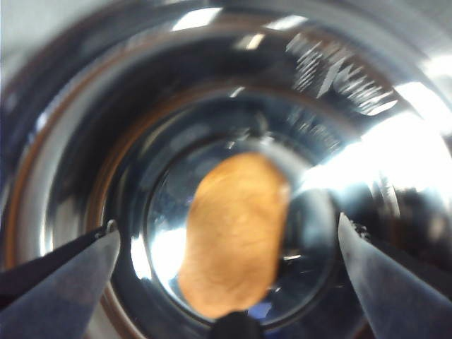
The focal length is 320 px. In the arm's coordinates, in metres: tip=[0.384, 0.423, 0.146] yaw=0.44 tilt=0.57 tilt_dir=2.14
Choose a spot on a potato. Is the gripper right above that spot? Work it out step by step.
Potato: at (234, 232)
Where the gripper would land: (235, 230)
Offset right in the image: about 0.000 m
Offset up in the image: about -0.001 m
Image right, in the arm's axes = (cos(yaw), sin(yaw)) = (cos(0.44), sin(0.44)) = (0.905, 0.426)
Image up, in the arm's axes = (-sin(yaw), cos(yaw)) = (-0.426, 0.905)
Move = offset right * image right + offset up * image up = 0.000 * (0.905, 0.426) + (-0.001) * (-0.426, 0.905) = (0.000, -0.001) m
Goal = tip + move = (0.384, 0.423) + (0.000, -0.001) = (0.384, 0.422) m
Length of the move = sqrt(0.000^2 + (-0.001)^2) = 0.001 m
Lined up (within 0.02 m)? 0.001 < 0.02, so yes
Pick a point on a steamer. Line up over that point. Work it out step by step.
Steamer: at (354, 91)
Where the gripper would land: (235, 230)
Offset right in the image: about 0.062 m
Offset up in the image: about 0.073 m
Image right, in the arm's axes = (cos(yaw), sin(yaw)) = (cos(0.44), sin(0.44)) = (0.905, 0.426)
Image up, in the arm's axes = (-sin(yaw), cos(yaw)) = (-0.426, 0.905)
Move = offset right * image right + offset up * image up = 0.062 * (0.905, 0.426) + 0.073 * (-0.426, 0.905) = (0.025, 0.092) m
Goal = tip + move = (0.384, 0.423) + (0.025, 0.092) = (0.409, 0.515) m
Length of the move = sqrt(0.025^2 + 0.092^2) = 0.095 m
Lined up before moving (within 0.02 m)? 0.095 >= 0.02, so no
